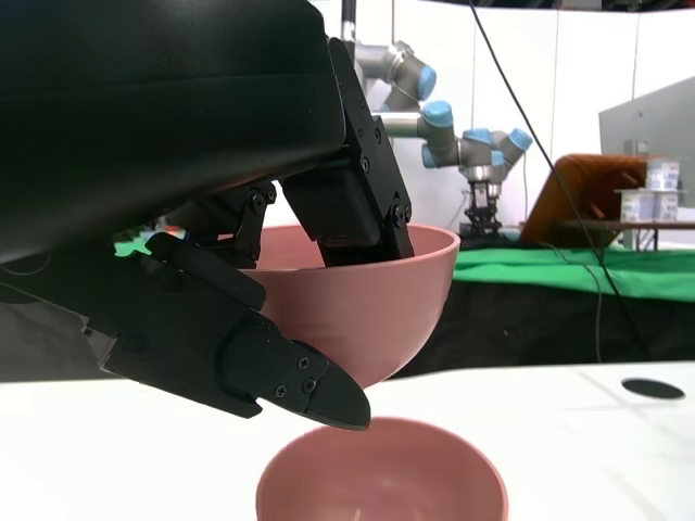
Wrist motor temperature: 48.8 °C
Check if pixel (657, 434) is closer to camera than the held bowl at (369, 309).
No
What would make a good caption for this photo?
A black robot gripper holds one pink bowl above another on a white table.
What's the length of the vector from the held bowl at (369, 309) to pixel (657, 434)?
About 0.395 m
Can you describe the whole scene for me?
A black robotic gripper is holding a pink bowl above a white table, where a second pink bowl sits. In the background there is a grey robot arm with blue joint covers, a table with a green cloth, and a brown chair-like object near some stacked white containers.
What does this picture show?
It shows a robot's black gripper grasping a pink bowl over a white tabletop, with another pink bowl below and a robot arm in the background.
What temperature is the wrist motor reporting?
The wrist motor is reporting 48.8 °C.
